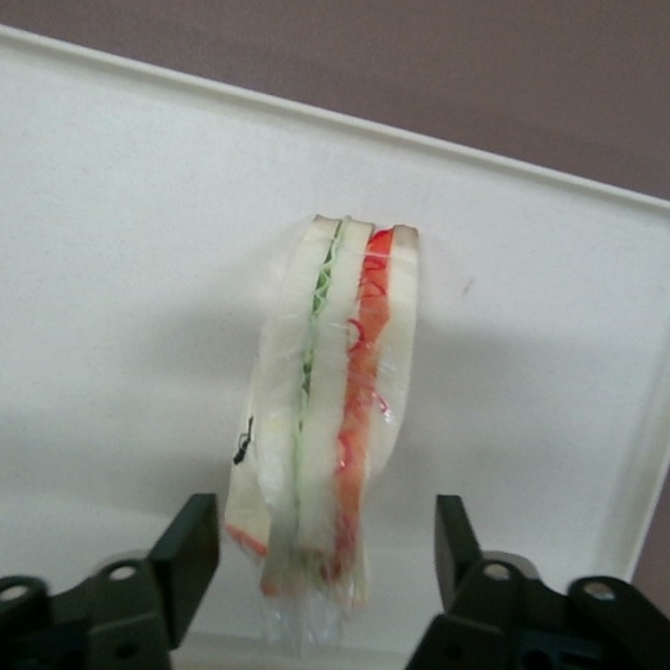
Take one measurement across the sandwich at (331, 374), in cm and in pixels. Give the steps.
Physical size ≈ 15.1 cm
Endpoints: (279, 617), (365, 223)
Apparent size = √((365 − 279)² + (617 − 223)²) = 403 px
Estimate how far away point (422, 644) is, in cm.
8.5
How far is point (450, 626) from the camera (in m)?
0.089
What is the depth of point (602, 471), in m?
0.271
